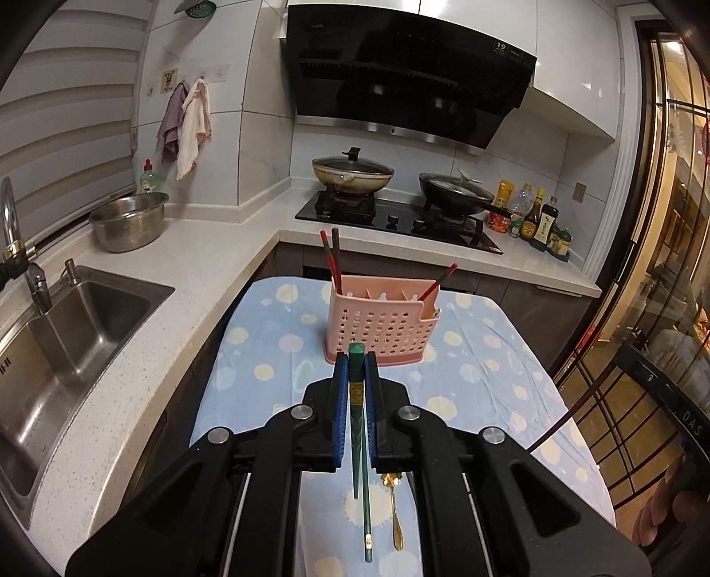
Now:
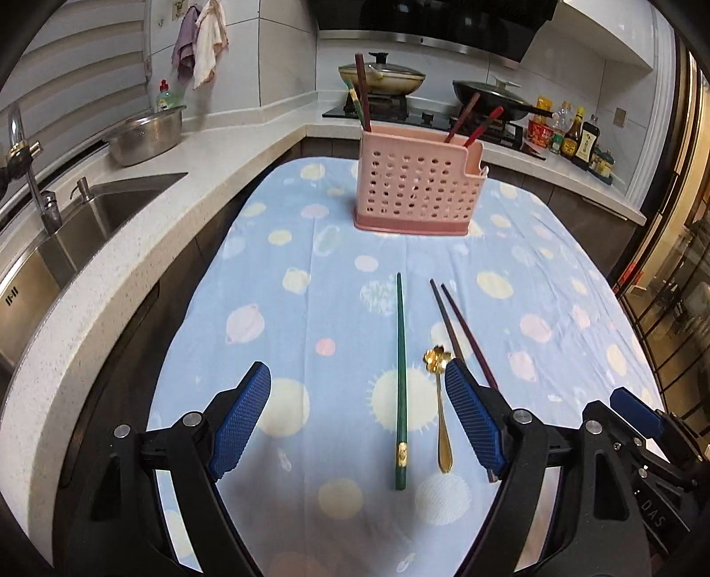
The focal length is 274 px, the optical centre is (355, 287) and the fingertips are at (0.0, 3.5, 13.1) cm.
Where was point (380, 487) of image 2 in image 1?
[355, 560]
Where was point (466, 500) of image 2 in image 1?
[414, 566]
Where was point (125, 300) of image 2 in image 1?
[143, 429]
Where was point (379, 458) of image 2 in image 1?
[353, 543]
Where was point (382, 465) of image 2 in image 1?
[356, 547]
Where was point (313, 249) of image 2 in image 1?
[293, 386]
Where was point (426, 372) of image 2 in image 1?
[383, 486]
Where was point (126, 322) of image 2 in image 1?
[145, 445]
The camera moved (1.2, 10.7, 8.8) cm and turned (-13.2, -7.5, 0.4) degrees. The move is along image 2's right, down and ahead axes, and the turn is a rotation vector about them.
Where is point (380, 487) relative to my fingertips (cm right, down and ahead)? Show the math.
Same point in image 1: (355, 560)
Lens distortion: too large to triangulate
Estimated depth ≈ 16.7 cm
Right of the camera ≈ 1.9 cm
Down from the camera ≈ 15.2 cm
From the fingertips = (right, down, depth) - fingertips = (1.9, 15.2, 16.7) - (0.0, 3.5, 13.1) = (1.9, 11.7, 3.6) cm
Is that point where the fingertips would close? no
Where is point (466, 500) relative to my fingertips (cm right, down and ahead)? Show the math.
Same point in image 1: (414, 566)
Lens distortion: too large to triangulate
Estimated depth ≈ 15.6 cm
Right of the camera ≈ 8.9 cm
Down from the camera ≈ 17.0 cm
From the fingertips = (right, down, depth) - fingertips = (8.9, 17.0, 15.6) - (0.0, 3.5, 13.1) = (8.9, 13.5, 2.5) cm
Is that point where the fingertips would close? no
